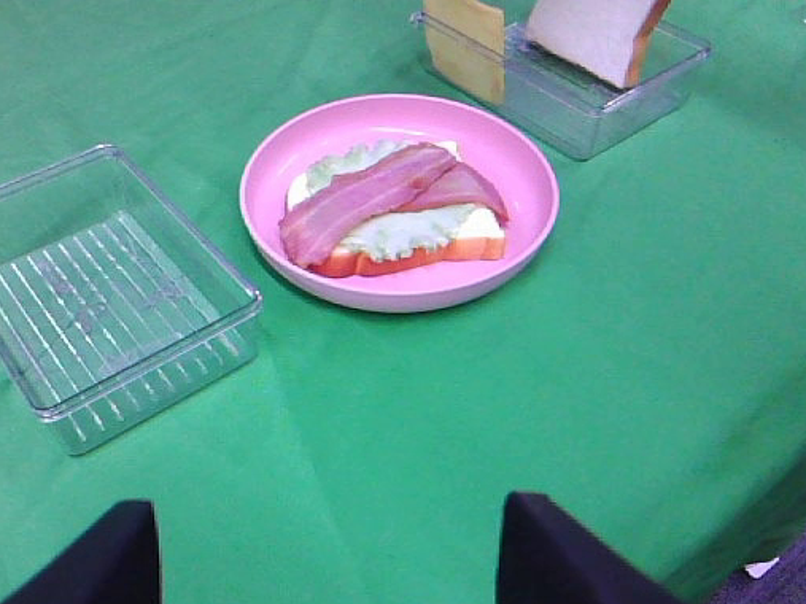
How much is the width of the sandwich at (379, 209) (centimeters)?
14.4 cm
